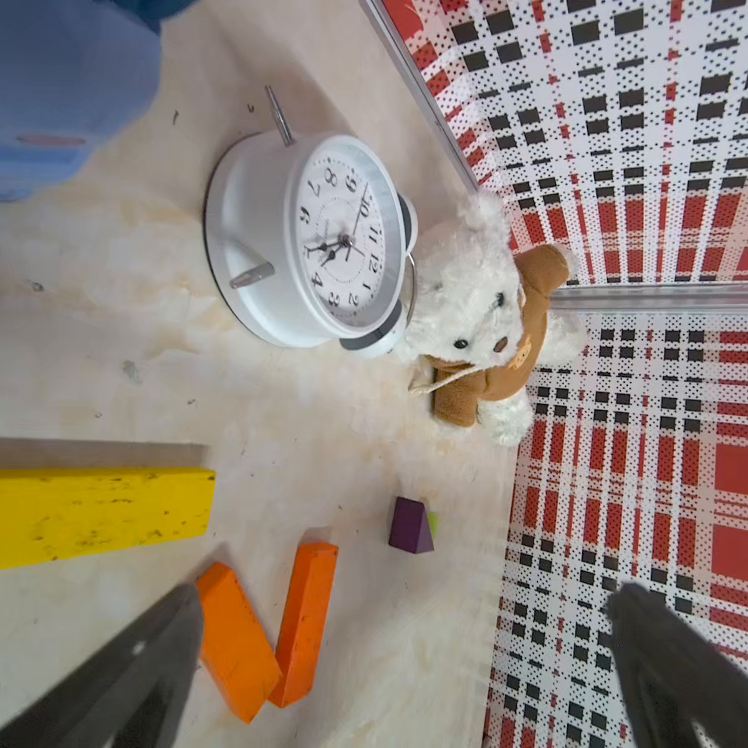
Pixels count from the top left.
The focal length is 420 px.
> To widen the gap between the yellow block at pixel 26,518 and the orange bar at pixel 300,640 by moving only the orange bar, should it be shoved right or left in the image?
right
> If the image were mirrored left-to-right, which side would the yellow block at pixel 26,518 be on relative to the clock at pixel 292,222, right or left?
right
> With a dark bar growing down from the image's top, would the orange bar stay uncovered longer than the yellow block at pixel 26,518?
yes
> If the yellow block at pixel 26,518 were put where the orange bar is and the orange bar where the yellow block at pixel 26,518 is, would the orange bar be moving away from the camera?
no
